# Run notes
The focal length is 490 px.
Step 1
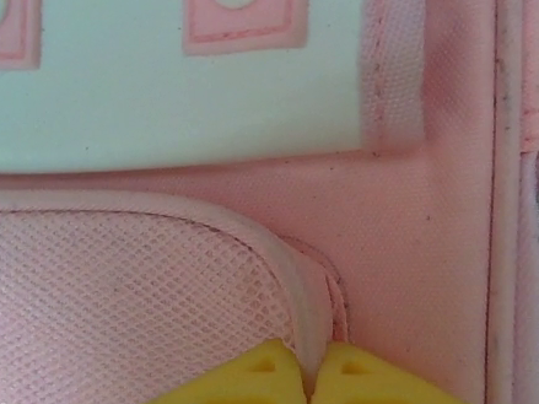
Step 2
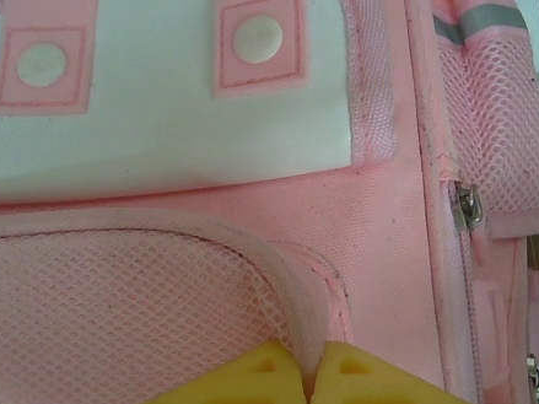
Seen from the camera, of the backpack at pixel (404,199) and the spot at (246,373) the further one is the backpack at pixel (404,199).
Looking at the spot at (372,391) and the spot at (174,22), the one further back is the spot at (174,22).
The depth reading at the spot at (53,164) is 0.122 meters.
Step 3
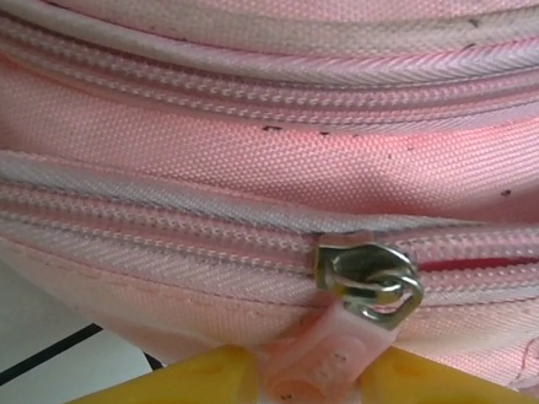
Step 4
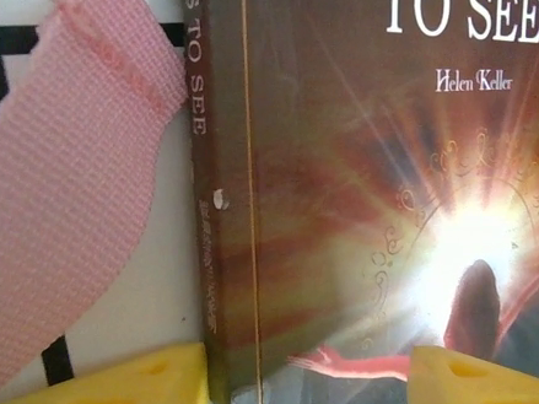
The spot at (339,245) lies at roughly 0.096 meters from the camera.
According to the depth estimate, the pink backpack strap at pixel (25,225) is 0.073 meters from the camera.
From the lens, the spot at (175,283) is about 0.092 meters away.
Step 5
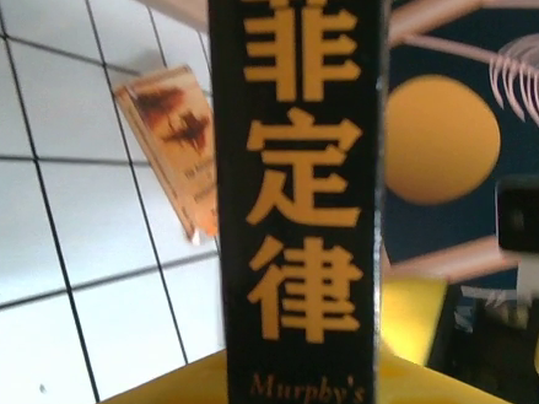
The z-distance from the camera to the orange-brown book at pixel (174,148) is 0.490 meters.
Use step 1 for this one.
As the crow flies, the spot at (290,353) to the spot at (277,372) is 0.007 meters.
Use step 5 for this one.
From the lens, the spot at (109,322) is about 0.382 meters away.
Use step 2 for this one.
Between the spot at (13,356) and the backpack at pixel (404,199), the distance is 0.092 meters.
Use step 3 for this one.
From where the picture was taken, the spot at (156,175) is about 0.071 meters away.
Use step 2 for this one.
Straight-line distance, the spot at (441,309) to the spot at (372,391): 0.052 meters.
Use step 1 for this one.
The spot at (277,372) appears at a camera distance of 0.079 meters.
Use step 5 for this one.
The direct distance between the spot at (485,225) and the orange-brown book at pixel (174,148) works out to 0.434 meters.
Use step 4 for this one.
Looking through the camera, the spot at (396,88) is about 0.097 meters away.
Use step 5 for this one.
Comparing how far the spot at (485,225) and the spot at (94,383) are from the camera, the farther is the spot at (485,225).
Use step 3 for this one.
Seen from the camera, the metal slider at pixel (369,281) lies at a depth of 0.065 meters.
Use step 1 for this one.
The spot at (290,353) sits 0.085 meters from the camera.
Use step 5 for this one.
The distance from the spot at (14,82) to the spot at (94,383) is 0.230 meters.
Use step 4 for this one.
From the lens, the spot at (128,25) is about 0.078 meters away.
